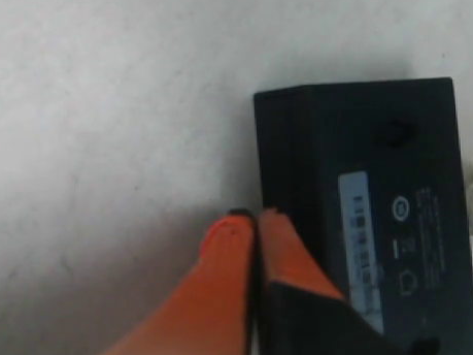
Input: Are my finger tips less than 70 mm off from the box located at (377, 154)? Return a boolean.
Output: True
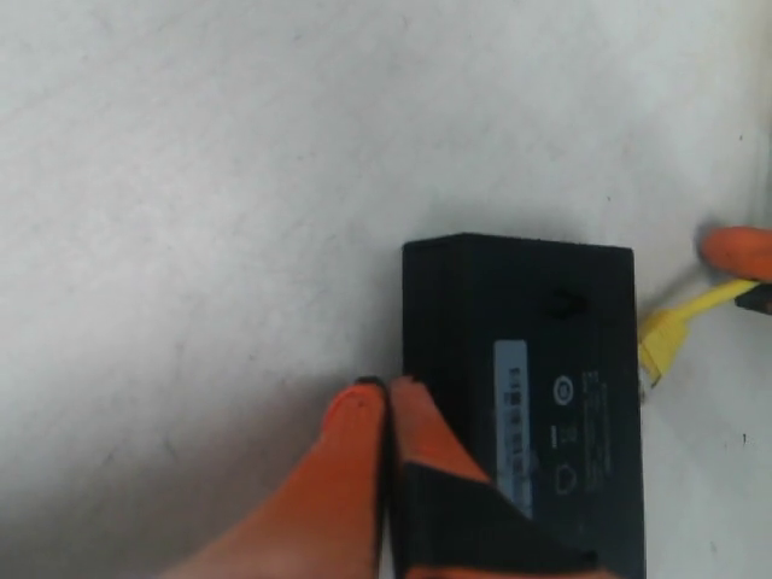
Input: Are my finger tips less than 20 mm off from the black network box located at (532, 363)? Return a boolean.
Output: False
